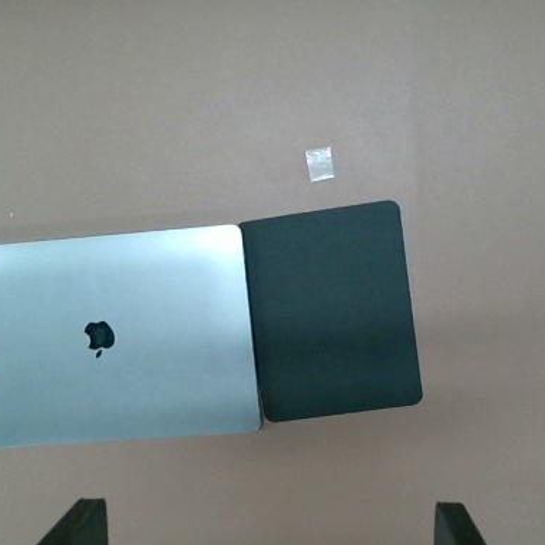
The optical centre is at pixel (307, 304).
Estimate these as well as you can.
Quick one: the small pale scrap relative to the gripper fingertips, in inches, axes x right, y down, z forward? 0.9, -7.8, 14.6
Could you estimate how far the silver laptop is from the gripper's fingertips in each direction? Please give signed x, y, z in inches, where the axes are x right, y down, z forward. -7.8, -1.2, 15.3
